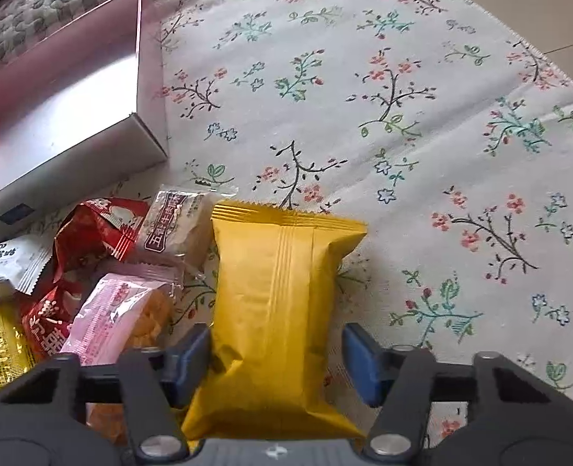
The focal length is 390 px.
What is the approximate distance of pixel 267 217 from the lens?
0.498ft

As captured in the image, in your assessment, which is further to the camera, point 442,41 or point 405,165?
point 442,41

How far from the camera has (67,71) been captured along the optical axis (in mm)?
325

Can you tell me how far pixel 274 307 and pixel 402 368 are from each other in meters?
0.053

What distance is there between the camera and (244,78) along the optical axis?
0.259 m

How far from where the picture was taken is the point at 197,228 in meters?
0.191

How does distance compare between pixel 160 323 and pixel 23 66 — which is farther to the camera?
pixel 23 66

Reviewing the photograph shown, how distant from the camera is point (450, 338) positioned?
0.160 metres

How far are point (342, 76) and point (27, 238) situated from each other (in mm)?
234

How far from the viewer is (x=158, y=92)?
10.14 inches

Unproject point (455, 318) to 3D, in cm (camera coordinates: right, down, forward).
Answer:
(7.7, 3.9, 16.3)

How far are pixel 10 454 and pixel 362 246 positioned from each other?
0.554 ft

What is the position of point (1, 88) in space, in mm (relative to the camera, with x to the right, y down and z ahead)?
(-296, -154, 306)

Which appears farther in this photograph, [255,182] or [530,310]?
[255,182]

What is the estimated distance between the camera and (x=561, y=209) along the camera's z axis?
17.2 cm

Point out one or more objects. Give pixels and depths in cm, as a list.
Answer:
- yellow packet (278, 304): 12.5 cm

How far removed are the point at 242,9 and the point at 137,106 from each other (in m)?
0.167

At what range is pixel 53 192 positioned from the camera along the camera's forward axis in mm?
226
